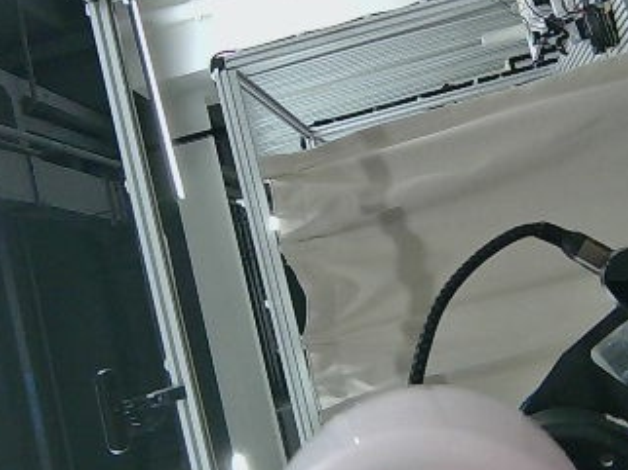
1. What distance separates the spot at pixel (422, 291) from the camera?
The camera is 197 centimetres from the spot at pixel (422, 291).
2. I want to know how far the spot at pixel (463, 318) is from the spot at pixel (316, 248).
Around 35 centimetres.
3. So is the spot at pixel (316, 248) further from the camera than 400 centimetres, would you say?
no
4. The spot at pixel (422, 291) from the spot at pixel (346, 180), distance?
About 30 centimetres apart.
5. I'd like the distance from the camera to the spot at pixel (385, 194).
The spot at pixel (385, 194) sits about 197 centimetres away.
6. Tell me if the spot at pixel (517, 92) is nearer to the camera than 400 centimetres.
yes
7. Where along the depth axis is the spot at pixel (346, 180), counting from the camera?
Somewhere near 198 centimetres.
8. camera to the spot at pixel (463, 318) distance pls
About 194 centimetres.
